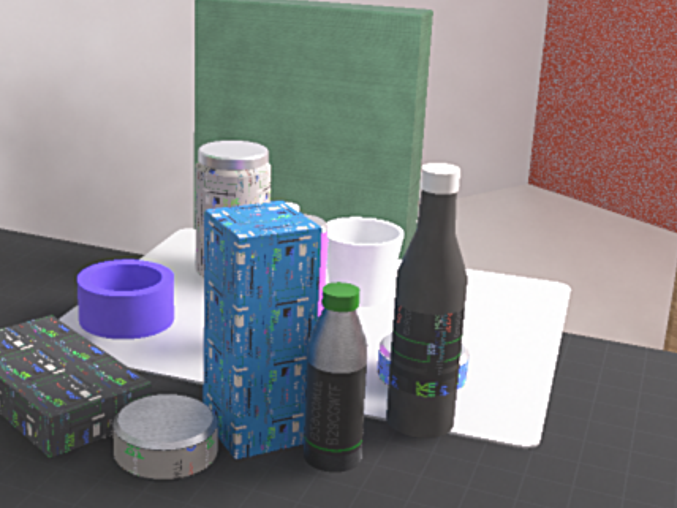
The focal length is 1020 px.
<question>What's the camera's distance to the cup near (364, 258)?</question>
<answer>111.4 centimetres</answer>
<question>How far is the cup near (364, 258) located from the can near (165, 437)?</question>
<answer>37.7 centimetres</answer>
<question>Can you tell how far the bottle near (336, 382) is from the camera?</question>
<answer>81.0 centimetres</answer>
<question>Judging from the image, how far is the bottle near (336, 382) from the spot at pixel (467, 371)?</question>
<answer>20.9 centimetres</answer>
